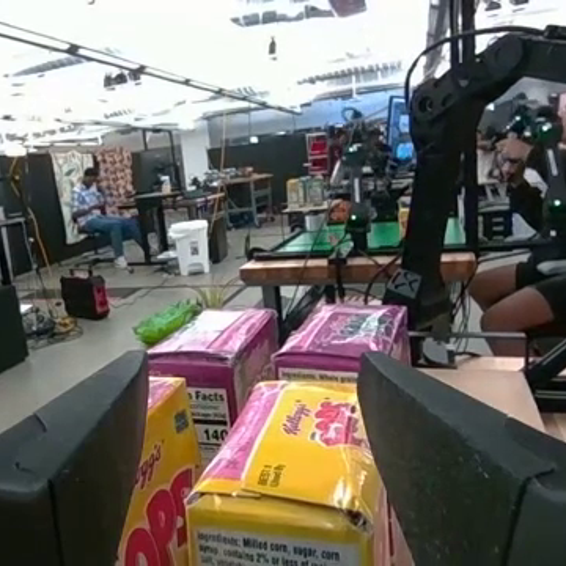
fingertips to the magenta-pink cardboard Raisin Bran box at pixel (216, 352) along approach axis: 11.5 centimeters
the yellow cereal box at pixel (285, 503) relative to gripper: 0.6 centimeters to the right, 2.9 centimeters down and 0.6 centimeters back
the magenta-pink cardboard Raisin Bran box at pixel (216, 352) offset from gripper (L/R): 1.0 centimeters to the left
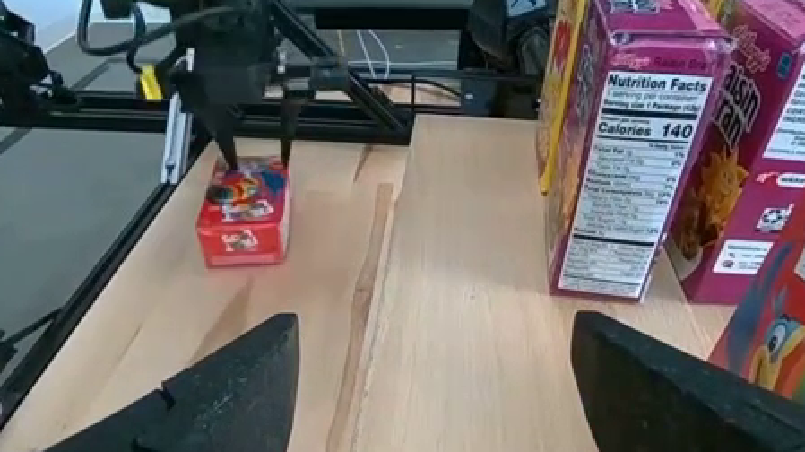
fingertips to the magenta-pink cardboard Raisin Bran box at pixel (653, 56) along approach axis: 11.1 centimeters
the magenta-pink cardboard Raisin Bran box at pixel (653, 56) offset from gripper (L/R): 8.1 centimeters to the right
